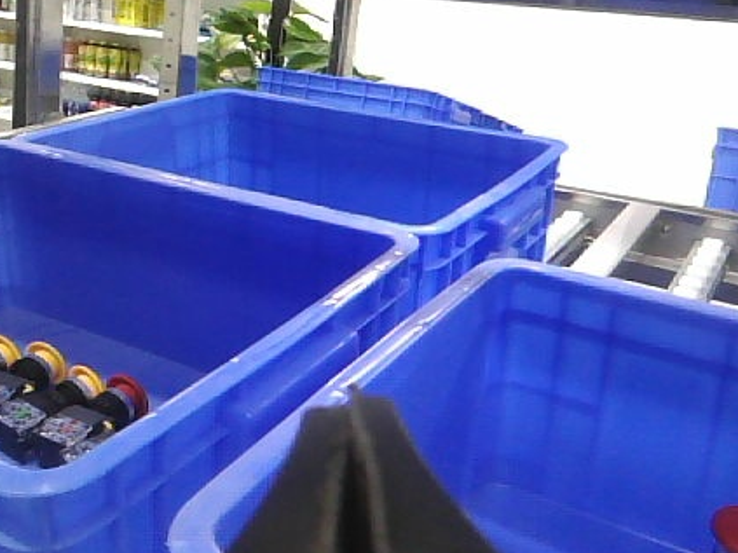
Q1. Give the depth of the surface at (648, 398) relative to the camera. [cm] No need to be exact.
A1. 48 cm

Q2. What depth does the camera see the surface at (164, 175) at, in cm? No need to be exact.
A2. 62 cm

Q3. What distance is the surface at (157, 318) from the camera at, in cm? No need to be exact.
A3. 65 cm

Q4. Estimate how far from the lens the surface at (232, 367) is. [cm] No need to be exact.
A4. 36 cm

